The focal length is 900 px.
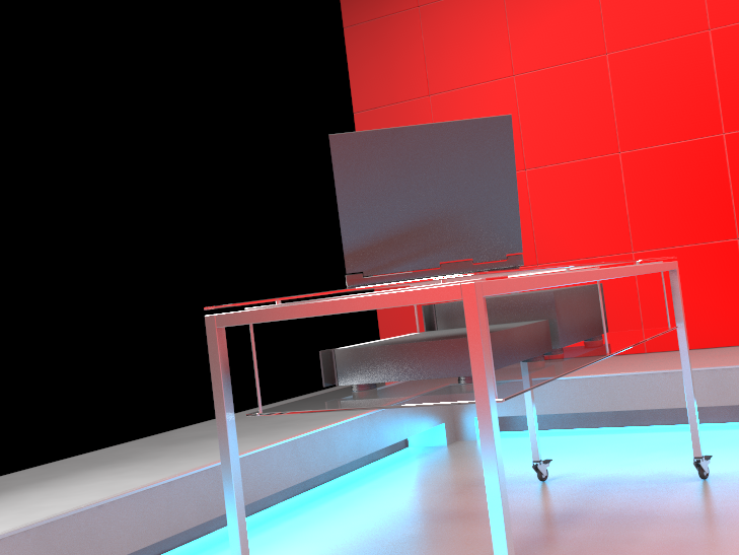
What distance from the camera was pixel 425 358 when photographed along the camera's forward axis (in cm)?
180

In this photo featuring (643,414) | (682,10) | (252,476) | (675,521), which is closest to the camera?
(675,521)

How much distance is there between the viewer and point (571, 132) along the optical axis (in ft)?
14.8

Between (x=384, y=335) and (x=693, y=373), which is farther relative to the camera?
(x=384, y=335)

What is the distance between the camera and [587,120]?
4.47m

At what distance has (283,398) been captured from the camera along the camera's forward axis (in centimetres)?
430

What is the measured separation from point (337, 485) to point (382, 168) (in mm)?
1992

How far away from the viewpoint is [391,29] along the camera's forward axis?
5021mm

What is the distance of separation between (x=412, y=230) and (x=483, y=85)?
10.7ft

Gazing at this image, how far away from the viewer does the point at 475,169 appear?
166 centimetres

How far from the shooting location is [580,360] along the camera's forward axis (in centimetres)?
196

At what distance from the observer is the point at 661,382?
3.55 m

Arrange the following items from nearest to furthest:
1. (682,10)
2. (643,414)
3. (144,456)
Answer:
1. (144,456)
2. (643,414)
3. (682,10)

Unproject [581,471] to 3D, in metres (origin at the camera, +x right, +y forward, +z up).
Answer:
(0.73, 3.07, -0.67)

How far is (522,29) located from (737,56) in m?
1.10

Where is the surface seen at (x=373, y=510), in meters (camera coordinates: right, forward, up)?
(0.01, 2.90, -0.75)

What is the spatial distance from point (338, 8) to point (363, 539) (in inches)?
136

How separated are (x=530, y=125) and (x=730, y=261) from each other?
1.22 metres

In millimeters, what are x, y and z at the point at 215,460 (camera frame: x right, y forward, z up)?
(-459, 2733, -545)

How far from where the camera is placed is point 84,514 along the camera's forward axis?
7.36 feet

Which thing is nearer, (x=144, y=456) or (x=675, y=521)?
(x=675, y=521)

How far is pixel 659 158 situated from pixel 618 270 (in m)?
2.37

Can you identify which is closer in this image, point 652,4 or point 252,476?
point 252,476
